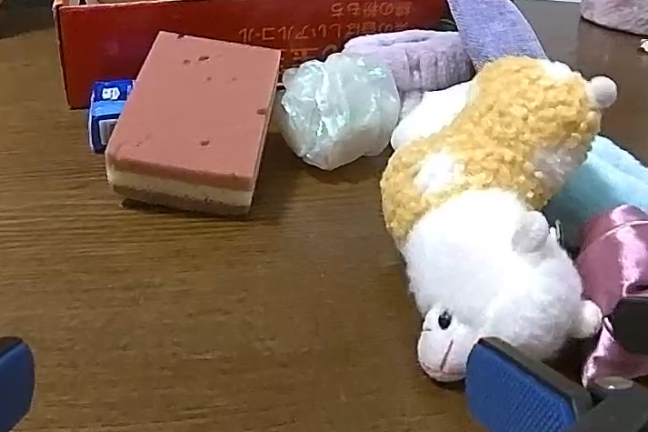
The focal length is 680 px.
Prompt: If a robot wrongly reported which side of the pink sponge block @ (187, 145) the yellow-and-white plush toy is on, what did it report, left or right?
Response: left

Prompt: If a spotlight sweeping sideways lit the pink sponge block @ (187, 145) first and then the yellow-and-white plush toy, which way was it moving, left or right?
Response: right

